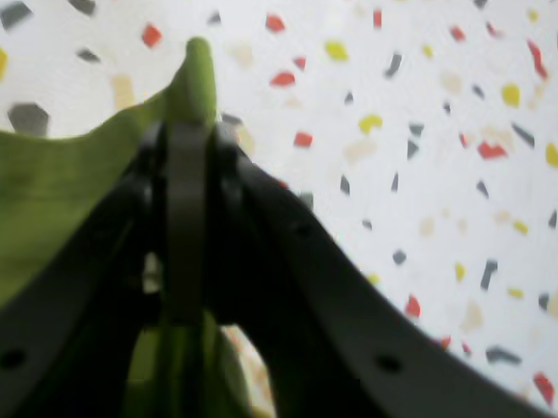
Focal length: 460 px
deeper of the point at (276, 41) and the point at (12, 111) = point at (276, 41)
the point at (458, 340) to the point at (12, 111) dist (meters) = 0.20
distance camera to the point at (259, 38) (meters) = 0.19
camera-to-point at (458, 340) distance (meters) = 0.22
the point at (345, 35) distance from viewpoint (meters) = 0.21
